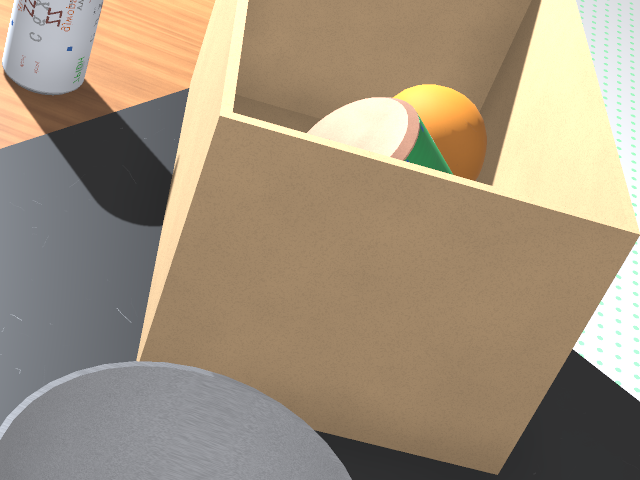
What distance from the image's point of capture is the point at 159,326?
653 mm

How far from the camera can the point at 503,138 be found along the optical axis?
84.6cm

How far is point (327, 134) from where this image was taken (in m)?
0.679

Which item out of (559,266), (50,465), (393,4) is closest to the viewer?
(50,465)

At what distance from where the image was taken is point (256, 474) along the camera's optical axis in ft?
2.020

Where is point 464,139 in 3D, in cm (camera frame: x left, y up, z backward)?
(-7.8, 5.4, -72.3)

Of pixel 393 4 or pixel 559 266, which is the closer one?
pixel 559 266

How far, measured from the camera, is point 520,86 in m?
0.839

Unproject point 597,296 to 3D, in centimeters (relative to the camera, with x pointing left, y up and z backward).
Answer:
(-13.2, -2.7, -63.4)

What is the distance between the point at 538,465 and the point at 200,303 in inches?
8.51

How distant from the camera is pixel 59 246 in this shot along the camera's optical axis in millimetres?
741

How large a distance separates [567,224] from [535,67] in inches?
9.16

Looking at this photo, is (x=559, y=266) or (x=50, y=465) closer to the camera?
(x=50, y=465)

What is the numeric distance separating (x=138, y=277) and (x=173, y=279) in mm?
113

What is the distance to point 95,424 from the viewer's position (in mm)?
601

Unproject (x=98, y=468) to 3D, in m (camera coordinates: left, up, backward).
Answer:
(0.100, -0.103, -0.604)

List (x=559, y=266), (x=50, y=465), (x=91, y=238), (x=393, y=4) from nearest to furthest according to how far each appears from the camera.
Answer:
(x=50, y=465) < (x=559, y=266) < (x=91, y=238) < (x=393, y=4)

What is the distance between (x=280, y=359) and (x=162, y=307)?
0.214 ft

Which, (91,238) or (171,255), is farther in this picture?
(91,238)

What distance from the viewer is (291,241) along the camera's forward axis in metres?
0.619

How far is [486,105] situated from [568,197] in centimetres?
21.6

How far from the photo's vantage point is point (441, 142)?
718 mm

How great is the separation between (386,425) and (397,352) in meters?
0.051
